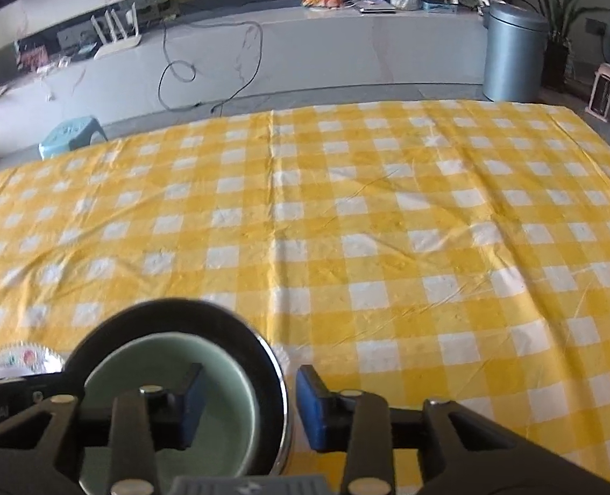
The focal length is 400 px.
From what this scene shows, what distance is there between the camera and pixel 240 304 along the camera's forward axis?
29.8 centimetres

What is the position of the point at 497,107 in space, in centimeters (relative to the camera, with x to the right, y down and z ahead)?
(28.3, -20.4, 51.4)

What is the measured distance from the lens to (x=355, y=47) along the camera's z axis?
4.595ft

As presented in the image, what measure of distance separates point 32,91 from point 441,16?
5.545 feet

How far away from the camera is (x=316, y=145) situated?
453 millimetres

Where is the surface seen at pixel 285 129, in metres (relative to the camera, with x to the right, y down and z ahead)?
(-0.022, -0.146, 0.486)

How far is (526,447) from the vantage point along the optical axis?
0.064m

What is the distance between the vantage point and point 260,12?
143.8 cm

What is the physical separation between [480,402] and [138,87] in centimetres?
158.7

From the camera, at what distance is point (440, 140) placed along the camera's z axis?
44.9 centimetres

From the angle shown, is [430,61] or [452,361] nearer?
[452,361]

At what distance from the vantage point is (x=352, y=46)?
1400 mm

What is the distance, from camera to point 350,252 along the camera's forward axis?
0.330 m

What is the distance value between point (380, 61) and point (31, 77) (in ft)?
4.872

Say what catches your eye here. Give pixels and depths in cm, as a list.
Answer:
- green bowl [151,359]: 16.3 cm

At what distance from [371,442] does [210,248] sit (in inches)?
11.46

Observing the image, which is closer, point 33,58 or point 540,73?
point 540,73

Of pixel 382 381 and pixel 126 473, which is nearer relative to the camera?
pixel 126 473
